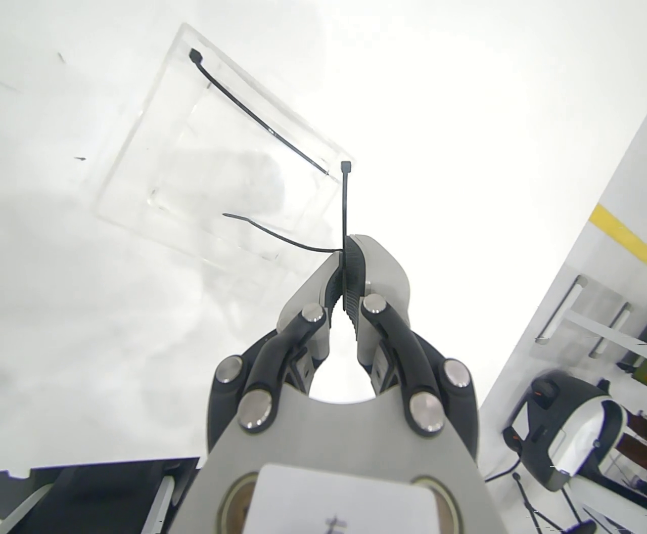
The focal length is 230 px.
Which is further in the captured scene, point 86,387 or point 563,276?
point 563,276

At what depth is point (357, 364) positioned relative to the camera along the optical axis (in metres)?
0.228

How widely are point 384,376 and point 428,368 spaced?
0.050 feet

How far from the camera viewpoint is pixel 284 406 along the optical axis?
0.058 m

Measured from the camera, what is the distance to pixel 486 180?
207 millimetres

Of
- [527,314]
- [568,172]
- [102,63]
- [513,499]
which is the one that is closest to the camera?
[102,63]

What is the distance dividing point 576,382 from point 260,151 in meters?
2.308

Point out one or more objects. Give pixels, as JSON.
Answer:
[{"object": "clear tray", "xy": [127, 167]}]

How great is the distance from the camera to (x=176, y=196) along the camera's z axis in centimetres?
14.3

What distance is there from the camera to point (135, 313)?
15.6 cm

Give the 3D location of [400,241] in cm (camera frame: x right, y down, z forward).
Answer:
(5.1, -0.7, 20.1)

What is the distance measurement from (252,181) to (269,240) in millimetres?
43

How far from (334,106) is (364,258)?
0.121 metres

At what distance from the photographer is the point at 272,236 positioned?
16.8 cm

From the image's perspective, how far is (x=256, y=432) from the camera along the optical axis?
5.4 cm

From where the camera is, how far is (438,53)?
16.2 cm

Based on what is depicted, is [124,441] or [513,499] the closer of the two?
[124,441]

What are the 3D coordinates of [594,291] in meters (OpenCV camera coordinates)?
(1.618, 0.269, 1.449)
